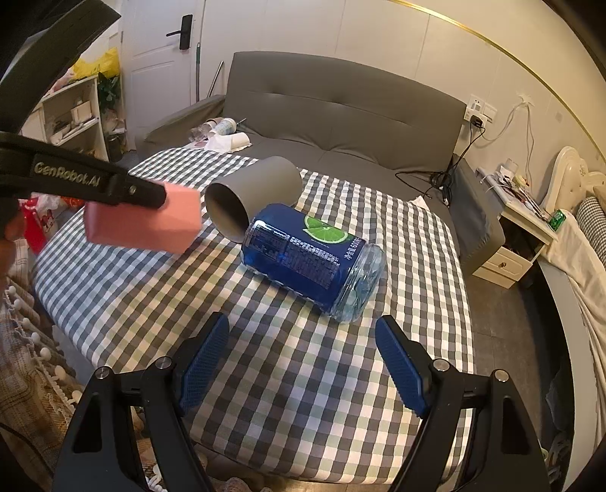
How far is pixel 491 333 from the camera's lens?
794 millimetres

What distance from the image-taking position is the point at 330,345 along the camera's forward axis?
0.19 meters

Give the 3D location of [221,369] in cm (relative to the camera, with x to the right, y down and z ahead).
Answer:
(-6.3, 8.8, 15.7)

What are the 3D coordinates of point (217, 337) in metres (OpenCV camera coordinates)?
(-0.038, 0.037, 0.094)

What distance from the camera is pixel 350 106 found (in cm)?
87.7

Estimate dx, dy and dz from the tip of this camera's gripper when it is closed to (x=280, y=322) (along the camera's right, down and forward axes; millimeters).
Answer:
(-20, 21, 61)

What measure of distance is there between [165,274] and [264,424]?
0.17 metres

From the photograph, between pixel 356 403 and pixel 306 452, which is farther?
pixel 356 403

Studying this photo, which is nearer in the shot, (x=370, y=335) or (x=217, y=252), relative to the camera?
(x=370, y=335)

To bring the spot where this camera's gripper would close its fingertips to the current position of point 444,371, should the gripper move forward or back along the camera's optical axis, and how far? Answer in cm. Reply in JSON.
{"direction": "back", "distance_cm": 6.3}

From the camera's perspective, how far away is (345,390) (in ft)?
0.53

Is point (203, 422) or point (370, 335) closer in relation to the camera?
point (203, 422)

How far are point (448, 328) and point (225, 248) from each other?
10.14 inches

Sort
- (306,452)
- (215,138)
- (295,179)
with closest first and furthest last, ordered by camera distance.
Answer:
(306,452) → (295,179) → (215,138)

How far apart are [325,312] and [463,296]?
0.639ft

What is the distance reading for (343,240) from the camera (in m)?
0.18

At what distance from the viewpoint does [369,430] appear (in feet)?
0.45

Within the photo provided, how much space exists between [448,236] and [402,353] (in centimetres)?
32.1

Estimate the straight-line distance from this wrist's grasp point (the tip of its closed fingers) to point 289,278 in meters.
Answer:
0.06

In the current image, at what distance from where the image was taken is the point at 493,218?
1.914ft

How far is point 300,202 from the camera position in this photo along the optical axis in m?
0.32

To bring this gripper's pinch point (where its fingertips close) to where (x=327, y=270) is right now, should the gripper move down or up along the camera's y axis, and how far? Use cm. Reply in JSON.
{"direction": "up", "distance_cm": 2.5}

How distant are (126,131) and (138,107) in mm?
310

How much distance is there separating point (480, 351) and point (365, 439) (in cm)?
98.0

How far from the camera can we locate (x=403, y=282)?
247 mm

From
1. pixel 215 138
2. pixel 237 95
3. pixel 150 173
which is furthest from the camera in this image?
pixel 237 95

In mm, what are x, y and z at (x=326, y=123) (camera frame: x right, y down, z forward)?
(105, -596, 947)
